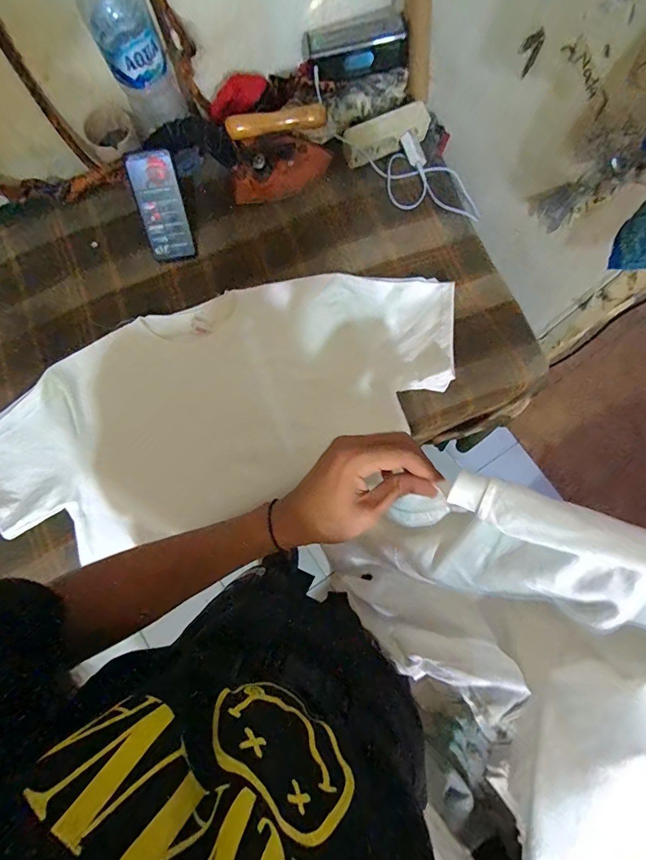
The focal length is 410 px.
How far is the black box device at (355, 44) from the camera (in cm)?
70.6
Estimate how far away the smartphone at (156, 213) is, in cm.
70.7
